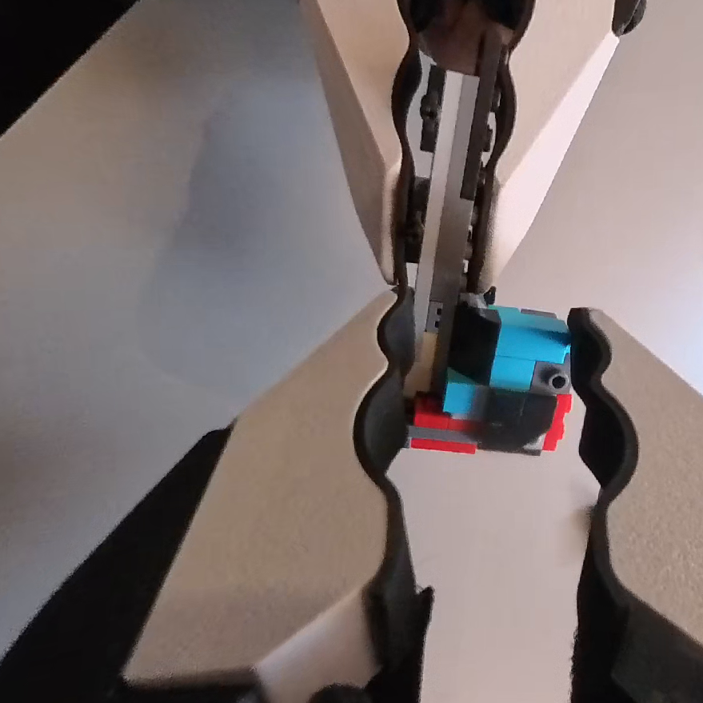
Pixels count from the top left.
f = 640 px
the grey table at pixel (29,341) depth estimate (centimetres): 18.2
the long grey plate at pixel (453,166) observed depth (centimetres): 13.4
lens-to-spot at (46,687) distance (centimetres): 7.0
